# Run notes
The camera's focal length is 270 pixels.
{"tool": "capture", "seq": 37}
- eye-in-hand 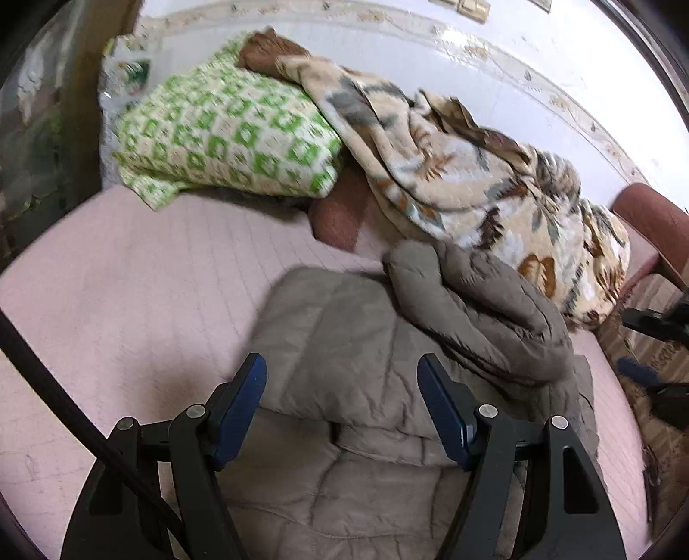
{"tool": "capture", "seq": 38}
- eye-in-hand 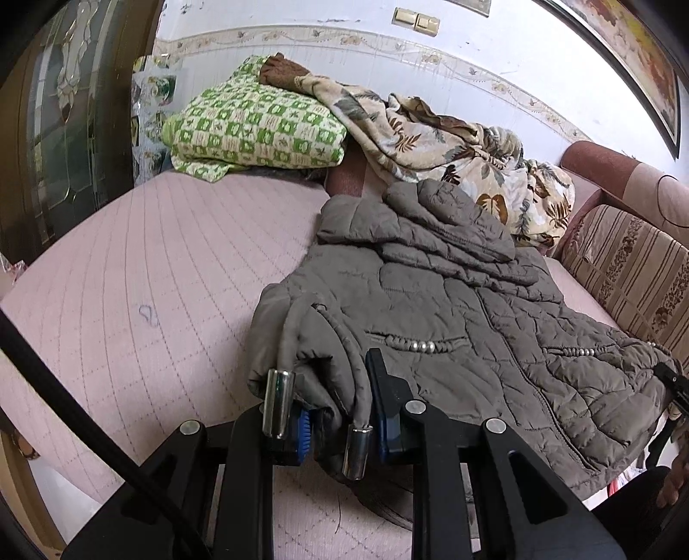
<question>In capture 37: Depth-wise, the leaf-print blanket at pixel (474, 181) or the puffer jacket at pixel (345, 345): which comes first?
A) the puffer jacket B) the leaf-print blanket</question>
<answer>A)</answer>
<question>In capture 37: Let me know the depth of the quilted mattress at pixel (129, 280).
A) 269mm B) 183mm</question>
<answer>A)</answer>
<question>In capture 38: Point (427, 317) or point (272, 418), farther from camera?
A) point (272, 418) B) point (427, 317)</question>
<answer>B)</answer>
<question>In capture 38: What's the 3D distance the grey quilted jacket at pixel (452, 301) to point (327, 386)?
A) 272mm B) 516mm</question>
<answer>A)</answer>
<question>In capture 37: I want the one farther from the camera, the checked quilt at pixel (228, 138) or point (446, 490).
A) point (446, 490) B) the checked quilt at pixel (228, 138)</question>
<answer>B)</answer>
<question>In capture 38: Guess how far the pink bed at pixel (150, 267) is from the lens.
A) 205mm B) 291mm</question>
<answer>B)</answer>
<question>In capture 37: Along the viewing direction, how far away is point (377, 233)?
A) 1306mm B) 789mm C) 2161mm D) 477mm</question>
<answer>D)</answer>
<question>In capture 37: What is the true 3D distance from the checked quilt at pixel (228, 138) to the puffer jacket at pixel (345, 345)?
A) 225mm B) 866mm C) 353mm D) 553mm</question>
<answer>C)</answer>
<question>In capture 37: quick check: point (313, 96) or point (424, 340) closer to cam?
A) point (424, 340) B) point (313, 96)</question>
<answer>A)</answer>
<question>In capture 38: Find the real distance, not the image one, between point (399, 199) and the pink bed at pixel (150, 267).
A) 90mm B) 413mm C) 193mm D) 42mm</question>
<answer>B)</answer>
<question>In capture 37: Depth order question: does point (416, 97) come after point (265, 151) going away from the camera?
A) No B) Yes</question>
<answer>B)</answer>
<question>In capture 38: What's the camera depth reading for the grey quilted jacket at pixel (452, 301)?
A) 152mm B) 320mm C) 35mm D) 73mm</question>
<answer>B)</answer>
